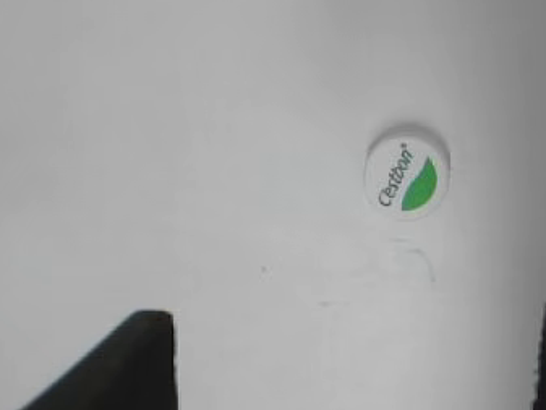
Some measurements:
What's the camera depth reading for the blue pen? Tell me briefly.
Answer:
This image doesn't seem to have a blue pen in it.
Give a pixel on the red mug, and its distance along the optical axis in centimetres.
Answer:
I can't spot any red mug.
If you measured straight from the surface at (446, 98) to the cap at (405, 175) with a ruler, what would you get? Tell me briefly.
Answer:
About 3.1 cm apart.
